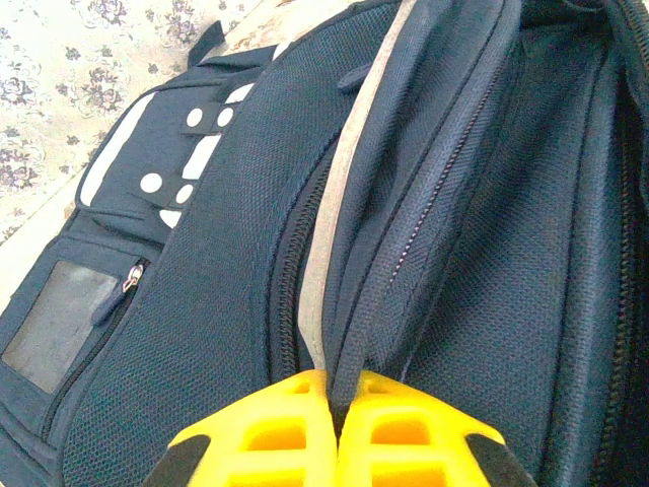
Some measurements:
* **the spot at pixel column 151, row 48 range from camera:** 425 mm.
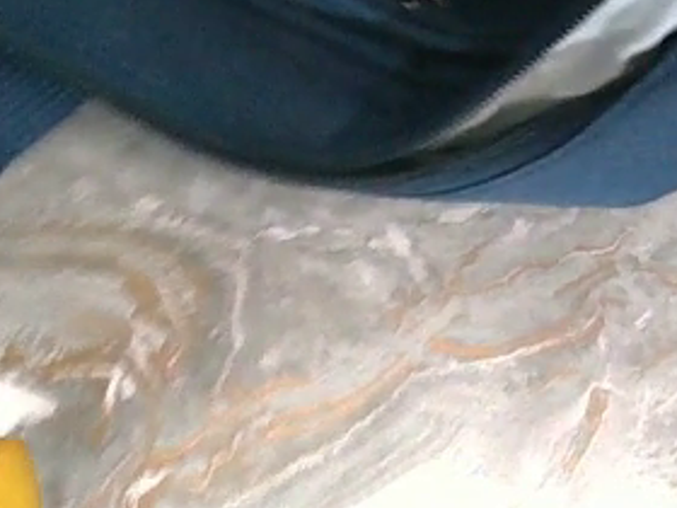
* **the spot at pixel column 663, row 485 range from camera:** 262 mm.
